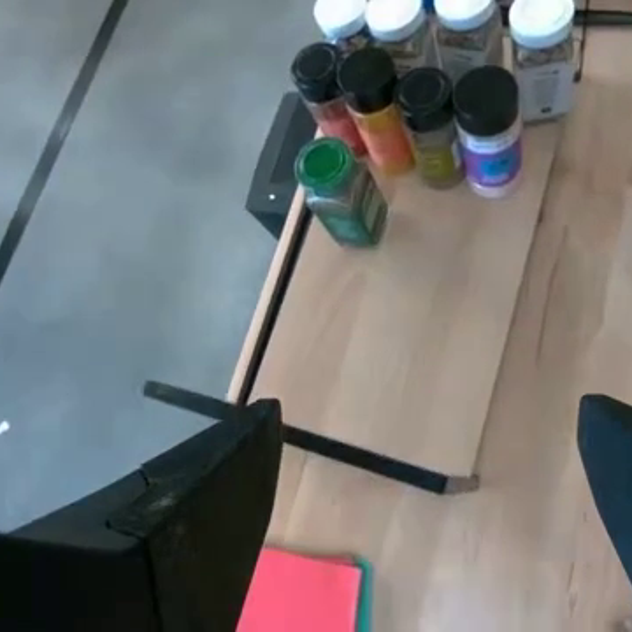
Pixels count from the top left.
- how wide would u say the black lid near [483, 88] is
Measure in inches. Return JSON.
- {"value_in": 1.7}
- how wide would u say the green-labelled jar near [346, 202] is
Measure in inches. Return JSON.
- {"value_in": 2.1}
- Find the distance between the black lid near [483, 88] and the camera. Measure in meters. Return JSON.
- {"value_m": 0.393}
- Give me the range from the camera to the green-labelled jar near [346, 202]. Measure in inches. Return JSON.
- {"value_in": 16.8}
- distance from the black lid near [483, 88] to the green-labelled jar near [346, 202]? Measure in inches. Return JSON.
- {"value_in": 4.9}
